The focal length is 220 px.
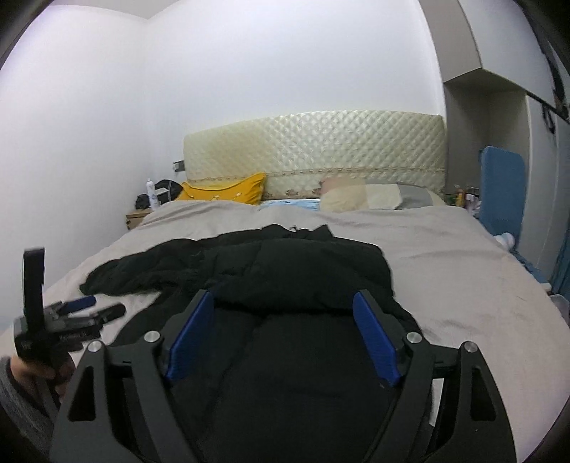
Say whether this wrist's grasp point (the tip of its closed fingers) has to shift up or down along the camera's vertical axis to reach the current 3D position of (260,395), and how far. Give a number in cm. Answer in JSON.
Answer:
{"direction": "down", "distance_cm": 16.6}

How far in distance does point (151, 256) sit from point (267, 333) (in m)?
0.464

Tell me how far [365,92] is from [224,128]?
3.057ft

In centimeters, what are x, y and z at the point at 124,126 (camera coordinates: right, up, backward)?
(-129.0, 88.0, -127.7)

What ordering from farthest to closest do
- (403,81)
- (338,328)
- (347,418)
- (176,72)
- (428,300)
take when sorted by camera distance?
(176,72) → (403,81) → (428,300) → (338,328) → (347,418)

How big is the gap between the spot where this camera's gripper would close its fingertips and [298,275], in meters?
0.255

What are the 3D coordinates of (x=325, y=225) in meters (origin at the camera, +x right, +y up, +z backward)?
(0.138, 0.029, -0.703)

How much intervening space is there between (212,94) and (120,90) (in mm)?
853

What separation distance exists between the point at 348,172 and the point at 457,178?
2.443 ft

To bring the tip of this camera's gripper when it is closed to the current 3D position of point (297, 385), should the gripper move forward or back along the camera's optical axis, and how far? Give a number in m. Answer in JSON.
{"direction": "forward", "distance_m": 0.105}

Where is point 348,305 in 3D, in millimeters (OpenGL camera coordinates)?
(112, -119, -348)

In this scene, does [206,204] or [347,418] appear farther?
[206,204]

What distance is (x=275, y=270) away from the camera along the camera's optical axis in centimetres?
39.4

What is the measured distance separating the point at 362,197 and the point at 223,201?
70.1 cm

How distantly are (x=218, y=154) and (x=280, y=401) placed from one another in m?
1.446

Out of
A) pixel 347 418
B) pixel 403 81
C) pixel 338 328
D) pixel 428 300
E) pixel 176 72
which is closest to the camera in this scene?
pixel 347 418

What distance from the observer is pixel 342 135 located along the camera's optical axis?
44.77 inches

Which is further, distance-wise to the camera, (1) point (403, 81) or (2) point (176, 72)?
(2) point (176, 72)

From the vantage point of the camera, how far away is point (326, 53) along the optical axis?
1.004 meters

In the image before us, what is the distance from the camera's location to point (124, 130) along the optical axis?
1286 mm

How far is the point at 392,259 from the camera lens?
556 millimetres

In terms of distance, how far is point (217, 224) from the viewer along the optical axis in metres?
0.942

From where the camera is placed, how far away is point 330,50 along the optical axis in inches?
38.92

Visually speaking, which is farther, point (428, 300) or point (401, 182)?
point (401, 182)

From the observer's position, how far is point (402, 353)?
0.218ft

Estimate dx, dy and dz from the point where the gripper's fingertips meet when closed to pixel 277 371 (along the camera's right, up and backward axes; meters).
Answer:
(-0.008, -0.150, -0.129)

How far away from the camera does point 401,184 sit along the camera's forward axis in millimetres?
1006
